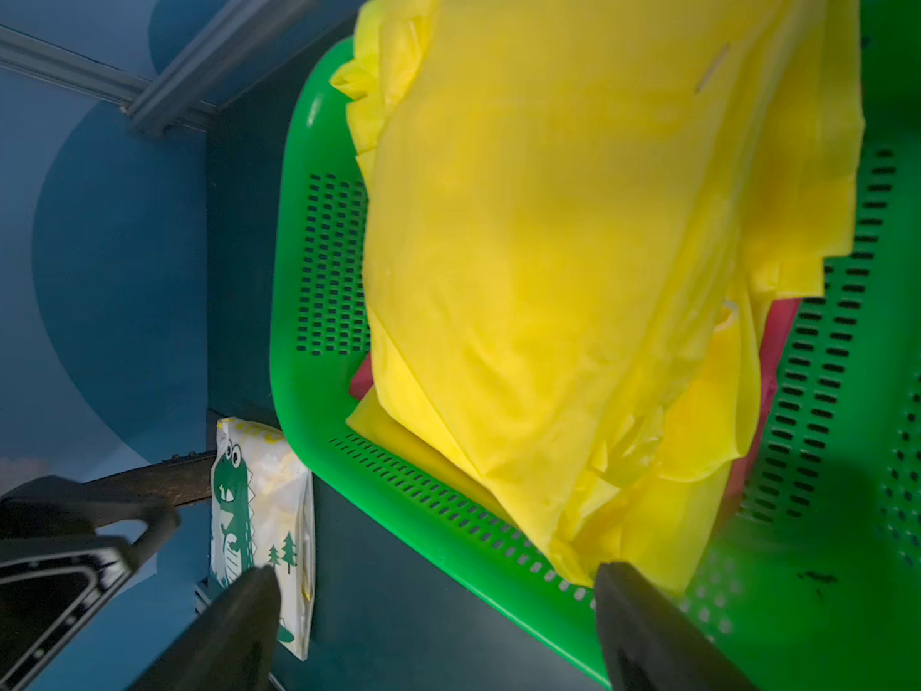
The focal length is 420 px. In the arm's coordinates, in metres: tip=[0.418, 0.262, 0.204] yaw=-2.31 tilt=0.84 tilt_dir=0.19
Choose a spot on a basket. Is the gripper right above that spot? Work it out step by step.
Basket: pixel (858, 594)
Spot straight below the gripper: (565, 517)
Error right in the picture ~ 0.078 m
Error up in the picture ~ -0.029 m
Picture right, in the arm's axes = (cos(yaw), sin(yaw)) = (cos(-2.31), sin(-2.31)) = (-0.674, -0.739)
Picture up, in the arm's axes = (-sin(yaw), cos(yaw)) = (0.739, -0.674)
Move = error right * picture right + error up * picture up = 0.078 * (-0.674, -0.739) + (-0.029) * (0.739, -0.674) = (-0.074, -0.038) m
Goal = tip + move = (0.418, 0.262) + (-0.074, -0.038) = (0.344, 0.224) m
Length of the move = sqrt((-0.074)**2 + (-0.038)**2) = 0.083 m
Lined up (within 0.02 m)? 0.083 >= 0.02, so no
